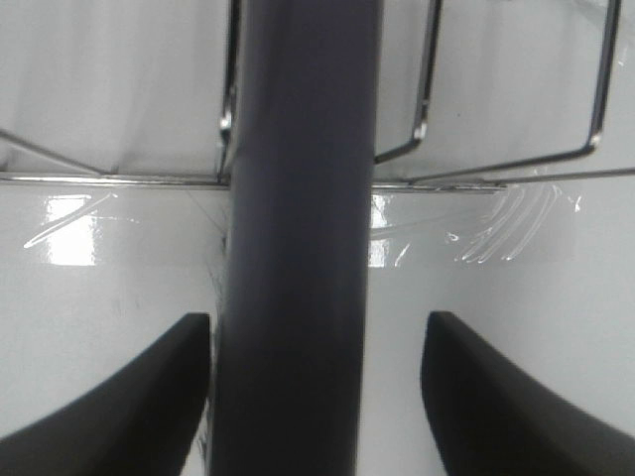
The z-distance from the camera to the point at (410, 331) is 8.1 inches.
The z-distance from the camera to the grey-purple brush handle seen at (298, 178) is 3.8 inches.
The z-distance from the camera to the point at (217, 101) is 7.2 inches.
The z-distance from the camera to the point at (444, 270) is 8.1 inches.
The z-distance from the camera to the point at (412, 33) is 7.6 inches.
